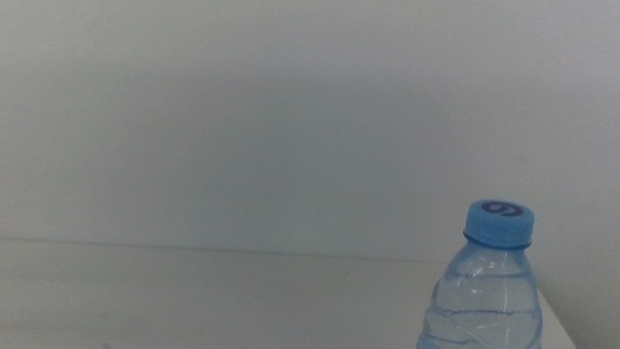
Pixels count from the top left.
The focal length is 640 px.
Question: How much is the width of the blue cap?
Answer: About 0.030 m.

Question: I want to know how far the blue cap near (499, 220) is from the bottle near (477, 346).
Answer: About 0.065 m.

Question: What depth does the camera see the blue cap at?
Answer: About 0.309 m.

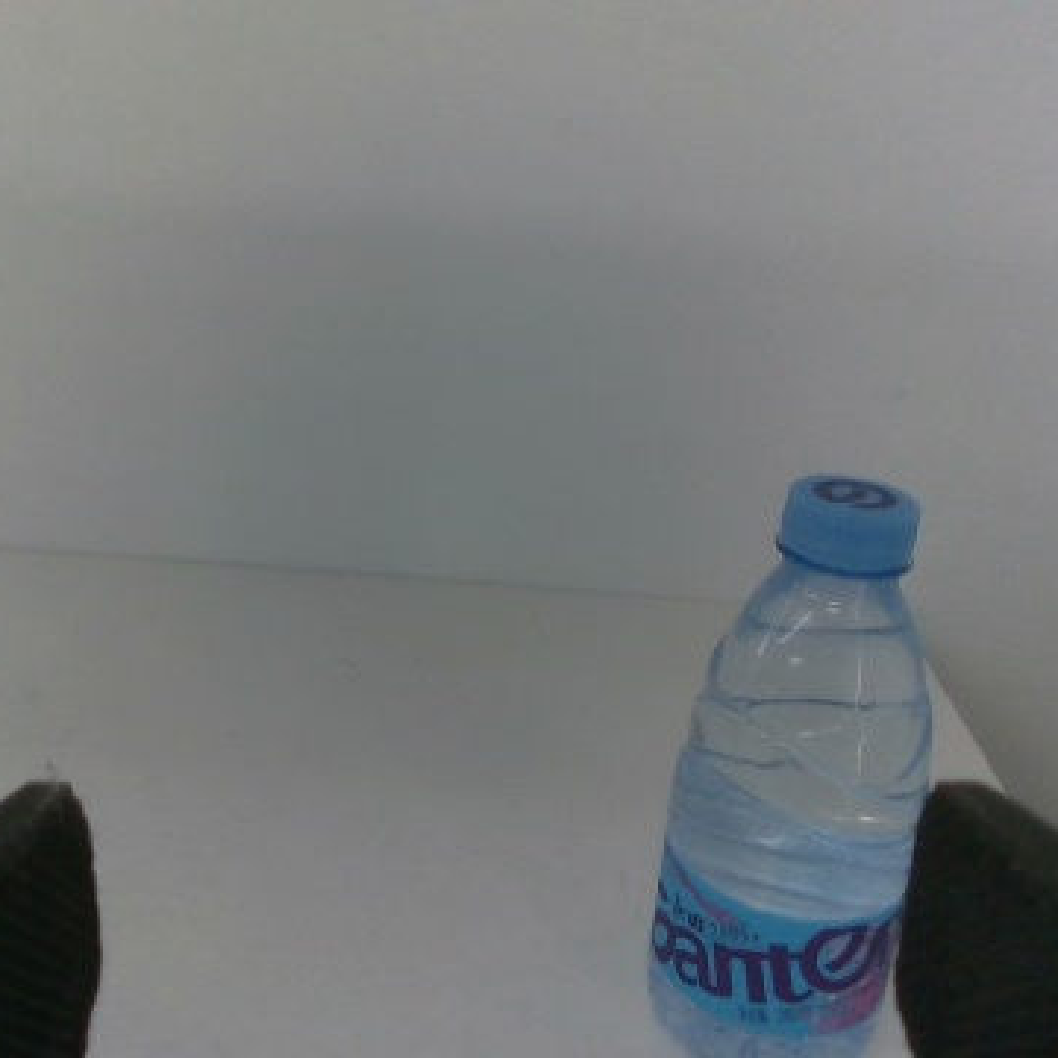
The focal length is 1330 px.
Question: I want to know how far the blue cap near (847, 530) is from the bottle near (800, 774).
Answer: About 0.063 m.

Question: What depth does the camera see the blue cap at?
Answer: About 0.311 m.

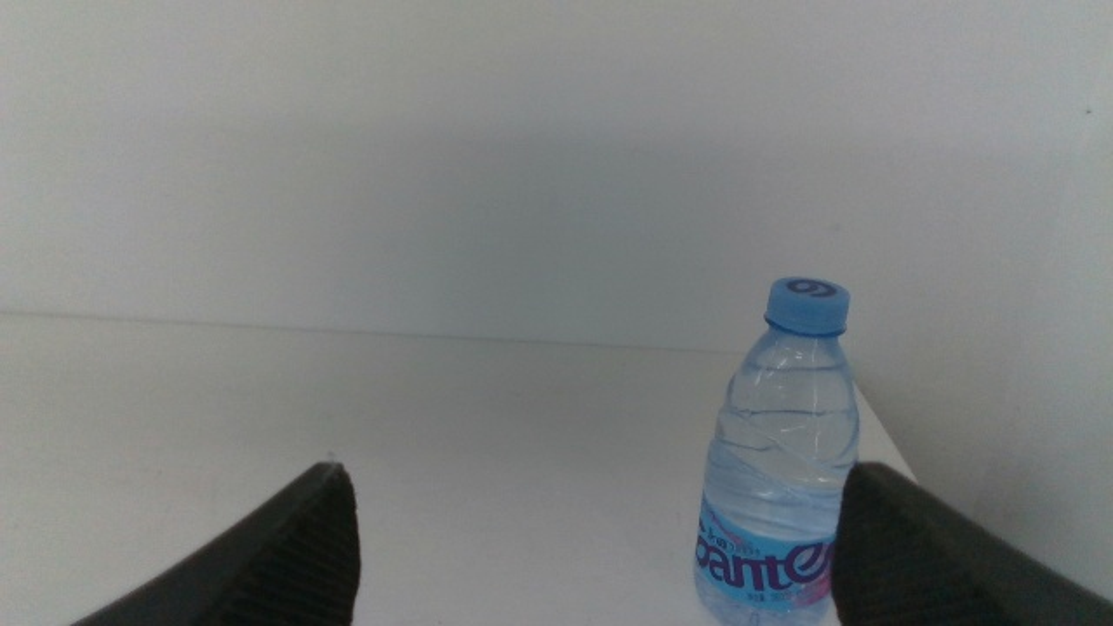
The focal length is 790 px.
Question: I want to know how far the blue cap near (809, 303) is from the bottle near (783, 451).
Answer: About 0.064 m.

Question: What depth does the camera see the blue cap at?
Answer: About 0.310 m.

